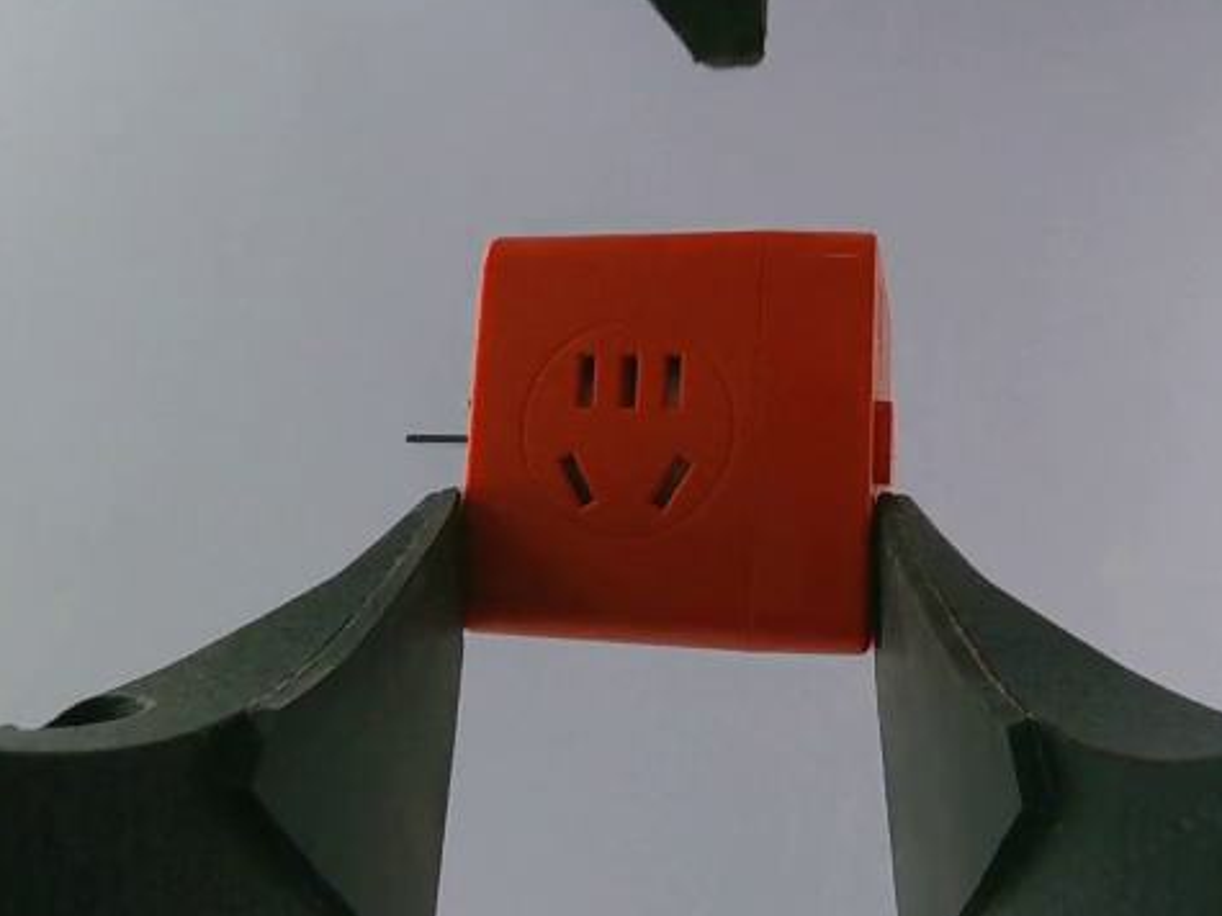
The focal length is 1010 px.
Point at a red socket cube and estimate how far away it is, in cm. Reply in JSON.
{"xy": [680, 438], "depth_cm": 14.0}
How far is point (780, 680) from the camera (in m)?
0.676
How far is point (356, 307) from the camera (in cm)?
74.1
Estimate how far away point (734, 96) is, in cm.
76.2
